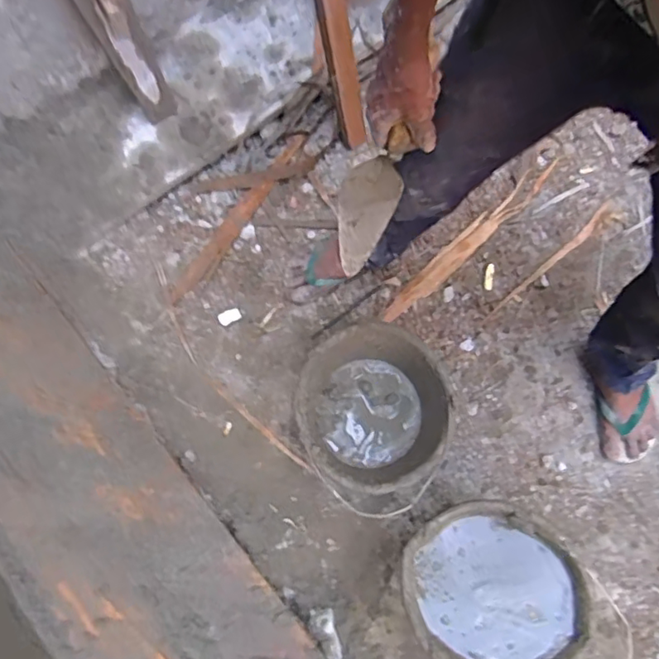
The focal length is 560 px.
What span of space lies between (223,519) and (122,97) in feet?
3.628

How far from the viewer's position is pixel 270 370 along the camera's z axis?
3.976 ft

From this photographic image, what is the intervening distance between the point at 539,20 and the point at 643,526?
1.018m

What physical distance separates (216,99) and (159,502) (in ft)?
2.970

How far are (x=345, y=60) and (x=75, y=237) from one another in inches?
27.39

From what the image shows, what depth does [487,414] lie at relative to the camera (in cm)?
120.2

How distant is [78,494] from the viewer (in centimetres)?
105.8

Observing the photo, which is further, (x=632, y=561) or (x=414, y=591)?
(x=632, y=561)

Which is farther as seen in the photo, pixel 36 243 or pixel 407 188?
pixel 36 243

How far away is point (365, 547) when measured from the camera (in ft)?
3.701

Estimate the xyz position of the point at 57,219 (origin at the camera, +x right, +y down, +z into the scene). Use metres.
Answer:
(-0.596, -0.240, 1.230)

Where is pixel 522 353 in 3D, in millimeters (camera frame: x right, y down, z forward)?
(425, 52, 1236)

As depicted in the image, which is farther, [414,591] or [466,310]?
[466,310]

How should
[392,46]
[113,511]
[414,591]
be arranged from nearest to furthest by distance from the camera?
[392,46]
[414,591]
[113,511]

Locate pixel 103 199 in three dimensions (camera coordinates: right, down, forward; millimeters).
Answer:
(-501, -290, 1249)

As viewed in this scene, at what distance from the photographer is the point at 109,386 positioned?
1.135 m

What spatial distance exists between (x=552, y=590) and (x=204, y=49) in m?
1.333

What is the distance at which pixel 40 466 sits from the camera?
1.075 metres

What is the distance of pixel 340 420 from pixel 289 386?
0.149m

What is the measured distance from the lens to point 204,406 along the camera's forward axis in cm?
117.8

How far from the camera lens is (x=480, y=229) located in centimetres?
129.5

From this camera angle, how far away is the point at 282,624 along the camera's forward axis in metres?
0.984

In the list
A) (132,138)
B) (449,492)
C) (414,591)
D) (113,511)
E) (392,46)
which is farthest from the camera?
(132,138)
